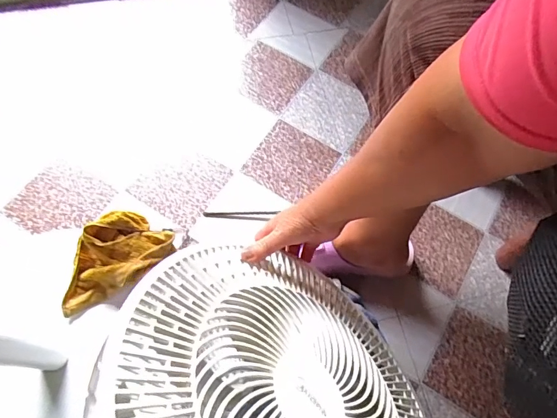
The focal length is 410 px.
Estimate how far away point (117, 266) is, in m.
0.54
